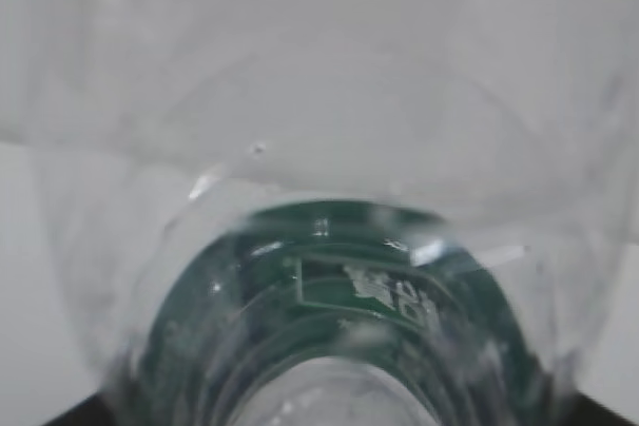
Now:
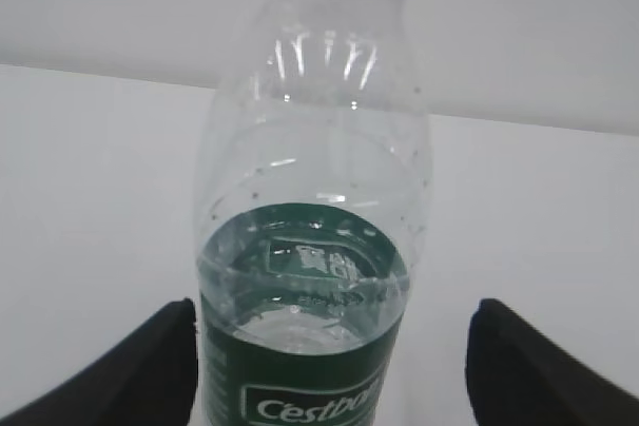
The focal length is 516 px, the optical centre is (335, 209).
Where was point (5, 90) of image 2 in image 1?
[18, 174]
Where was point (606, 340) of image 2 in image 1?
out of view
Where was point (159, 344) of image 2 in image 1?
on the gripper
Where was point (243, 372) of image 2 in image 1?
moved
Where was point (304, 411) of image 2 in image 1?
out of view
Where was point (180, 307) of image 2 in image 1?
on the gripper
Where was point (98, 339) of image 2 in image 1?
out of view
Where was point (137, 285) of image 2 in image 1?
out of view
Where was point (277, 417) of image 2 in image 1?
out of view
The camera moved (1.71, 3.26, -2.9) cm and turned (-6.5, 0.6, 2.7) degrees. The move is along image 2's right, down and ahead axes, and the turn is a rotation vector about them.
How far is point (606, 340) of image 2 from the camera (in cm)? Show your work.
Same point in image 1: out of view, so can't triangulate
Depth by eye ≈ 23.9 cm
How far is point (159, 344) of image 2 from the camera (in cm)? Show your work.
Same point in image 1: it moves with the camera, so can't triangulate
Depth by eye ≈ 9.6 cm
